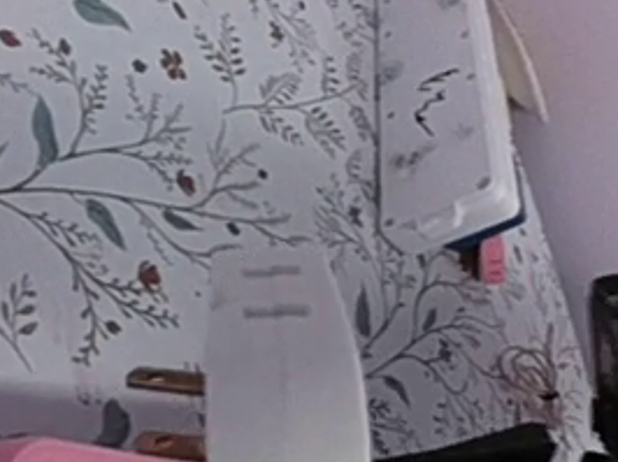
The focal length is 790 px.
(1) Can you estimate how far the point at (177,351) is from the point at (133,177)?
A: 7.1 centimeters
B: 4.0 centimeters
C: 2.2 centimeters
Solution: A: 7.1 centimeters
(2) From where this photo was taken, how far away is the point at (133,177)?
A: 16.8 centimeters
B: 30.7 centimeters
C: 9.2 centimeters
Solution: B: 30.7 centimeters
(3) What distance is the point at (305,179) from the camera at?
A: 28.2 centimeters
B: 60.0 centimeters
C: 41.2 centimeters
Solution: C: 41.2 centimeters
